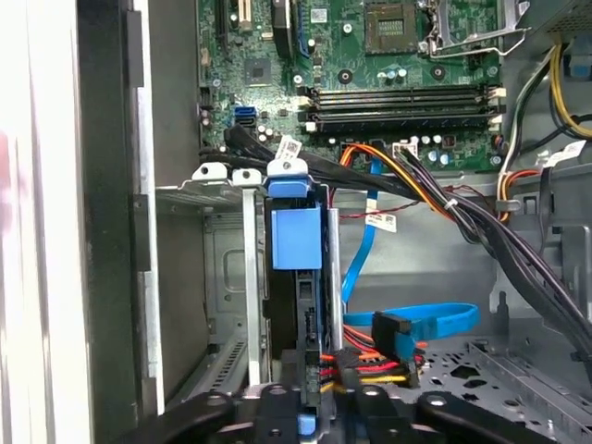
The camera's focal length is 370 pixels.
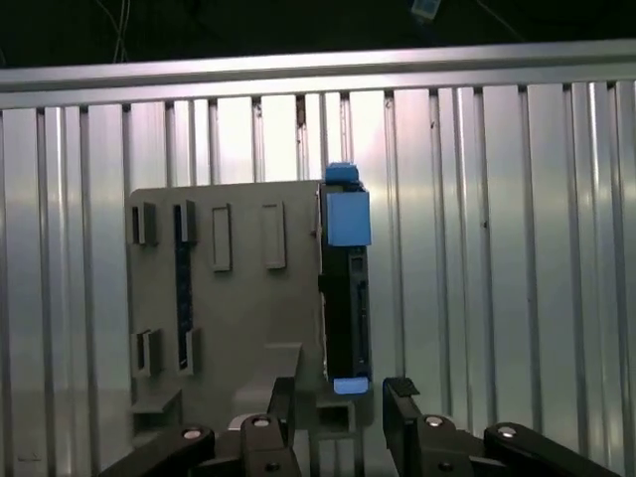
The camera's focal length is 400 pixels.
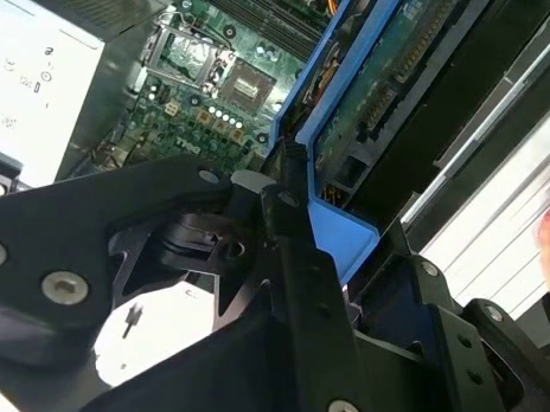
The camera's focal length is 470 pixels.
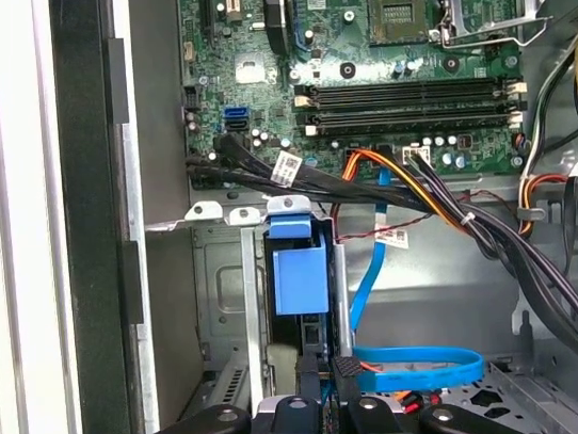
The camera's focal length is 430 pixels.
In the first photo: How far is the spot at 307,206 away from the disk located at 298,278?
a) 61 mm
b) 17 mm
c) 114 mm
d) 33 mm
d)
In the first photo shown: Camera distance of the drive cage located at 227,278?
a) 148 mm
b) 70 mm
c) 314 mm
c)
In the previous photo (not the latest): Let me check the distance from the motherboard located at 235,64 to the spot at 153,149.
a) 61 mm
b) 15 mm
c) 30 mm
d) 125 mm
d)
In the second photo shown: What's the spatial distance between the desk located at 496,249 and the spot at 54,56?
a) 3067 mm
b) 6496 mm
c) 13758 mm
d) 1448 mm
d)
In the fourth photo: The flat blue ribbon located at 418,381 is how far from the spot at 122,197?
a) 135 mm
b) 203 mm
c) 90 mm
a)
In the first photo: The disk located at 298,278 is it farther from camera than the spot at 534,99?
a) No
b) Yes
a)
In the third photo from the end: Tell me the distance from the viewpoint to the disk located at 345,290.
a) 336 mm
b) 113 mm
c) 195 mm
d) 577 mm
c)
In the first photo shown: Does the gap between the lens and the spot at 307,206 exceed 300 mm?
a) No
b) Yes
a)
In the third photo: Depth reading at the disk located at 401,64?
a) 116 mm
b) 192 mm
a)
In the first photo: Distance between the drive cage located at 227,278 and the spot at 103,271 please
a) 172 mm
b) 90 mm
a)
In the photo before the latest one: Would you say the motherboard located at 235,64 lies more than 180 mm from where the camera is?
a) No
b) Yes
b)
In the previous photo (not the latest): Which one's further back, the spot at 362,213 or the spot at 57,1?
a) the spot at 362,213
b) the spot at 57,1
b)
